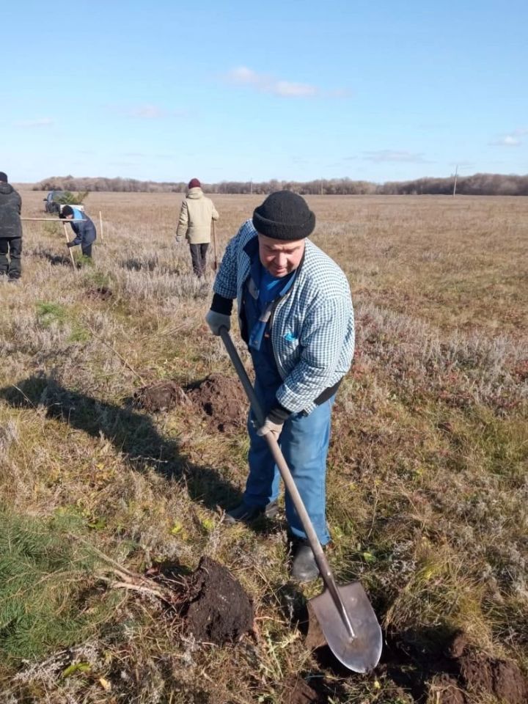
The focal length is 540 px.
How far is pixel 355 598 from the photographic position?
2840 millimetres

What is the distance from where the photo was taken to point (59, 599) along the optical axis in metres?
2.73

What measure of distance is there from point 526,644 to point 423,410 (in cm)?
237

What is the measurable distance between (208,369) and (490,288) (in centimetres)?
664

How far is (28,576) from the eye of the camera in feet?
8.77

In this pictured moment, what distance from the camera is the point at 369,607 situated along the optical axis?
2.82 meters

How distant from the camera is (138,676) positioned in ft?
8.00

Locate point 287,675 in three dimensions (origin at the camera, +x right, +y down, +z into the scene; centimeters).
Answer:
(11, 155, 260)

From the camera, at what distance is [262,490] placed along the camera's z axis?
3.51m

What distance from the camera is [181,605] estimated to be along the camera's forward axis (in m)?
2.76

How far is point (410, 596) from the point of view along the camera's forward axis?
115 inches

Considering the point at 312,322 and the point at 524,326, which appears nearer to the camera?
the point at 312,322

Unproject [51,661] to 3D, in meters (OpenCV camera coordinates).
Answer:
(-0.96, 1.39, 2.45)

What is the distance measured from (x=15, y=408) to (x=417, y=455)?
3.35 meters

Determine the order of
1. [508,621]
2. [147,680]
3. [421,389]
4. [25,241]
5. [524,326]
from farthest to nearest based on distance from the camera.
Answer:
[25,241]
[524,326]
[421,389]
[508,621]
[147,680]

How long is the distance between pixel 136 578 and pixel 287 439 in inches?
43.2

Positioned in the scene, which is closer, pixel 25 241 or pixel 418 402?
pixel 418 402

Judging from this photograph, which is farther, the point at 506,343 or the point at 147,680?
the point at 506,343

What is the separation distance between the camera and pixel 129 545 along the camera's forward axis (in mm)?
3176

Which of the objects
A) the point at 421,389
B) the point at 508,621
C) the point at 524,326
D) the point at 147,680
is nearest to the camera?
the point at 147,680

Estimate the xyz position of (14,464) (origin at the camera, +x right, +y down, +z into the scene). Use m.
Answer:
(-1.71, 0.77, 3.73)

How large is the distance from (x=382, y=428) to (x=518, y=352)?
2580mm

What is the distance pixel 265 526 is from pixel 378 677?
1.19m
